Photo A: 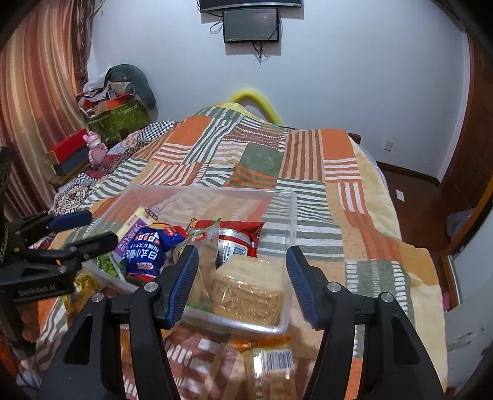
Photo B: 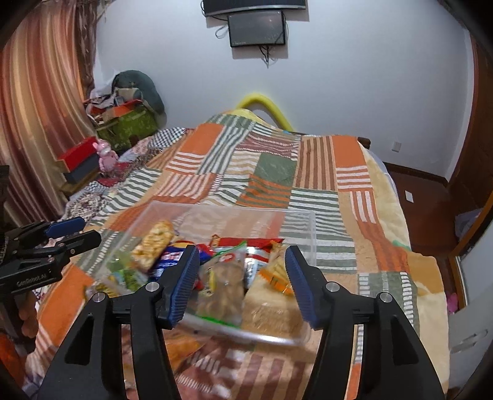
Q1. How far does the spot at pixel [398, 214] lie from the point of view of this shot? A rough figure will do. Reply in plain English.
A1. Close to 35 centimetres.

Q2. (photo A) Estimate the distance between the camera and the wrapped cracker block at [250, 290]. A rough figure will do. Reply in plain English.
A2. 13 centimetres or so.

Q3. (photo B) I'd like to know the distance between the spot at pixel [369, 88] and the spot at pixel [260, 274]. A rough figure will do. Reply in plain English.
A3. They're about 158 centimetres apart.

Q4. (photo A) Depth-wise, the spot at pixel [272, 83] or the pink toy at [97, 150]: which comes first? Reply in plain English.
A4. The closer one is the pink toy at [97, 150].

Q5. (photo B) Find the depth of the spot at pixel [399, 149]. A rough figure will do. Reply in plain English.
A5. About 122 centimetres.

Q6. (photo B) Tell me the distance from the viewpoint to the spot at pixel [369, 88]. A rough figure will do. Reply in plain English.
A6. Depth: 100 centimetres.

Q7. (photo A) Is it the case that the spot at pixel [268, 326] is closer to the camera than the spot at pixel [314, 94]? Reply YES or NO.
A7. YES

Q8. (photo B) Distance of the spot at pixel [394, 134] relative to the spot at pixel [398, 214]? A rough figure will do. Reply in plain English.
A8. Estimated: 137 centimetres.

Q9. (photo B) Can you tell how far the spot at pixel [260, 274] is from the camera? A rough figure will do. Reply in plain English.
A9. It's about 17 centimetres away.

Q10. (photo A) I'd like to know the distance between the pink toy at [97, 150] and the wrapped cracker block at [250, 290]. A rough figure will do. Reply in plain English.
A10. 114 centimetres

